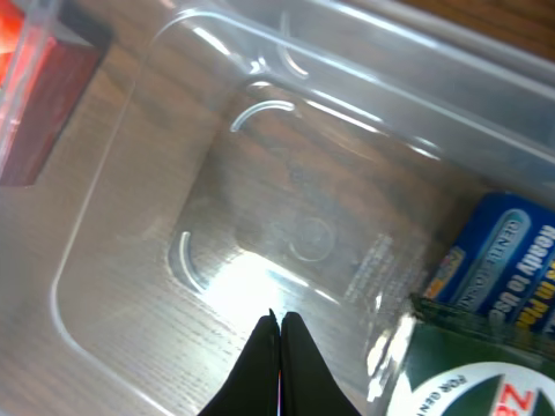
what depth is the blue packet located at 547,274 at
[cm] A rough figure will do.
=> 12
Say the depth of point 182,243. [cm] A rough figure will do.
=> 19
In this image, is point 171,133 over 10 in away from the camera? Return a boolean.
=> False
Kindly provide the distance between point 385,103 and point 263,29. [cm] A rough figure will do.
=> 7
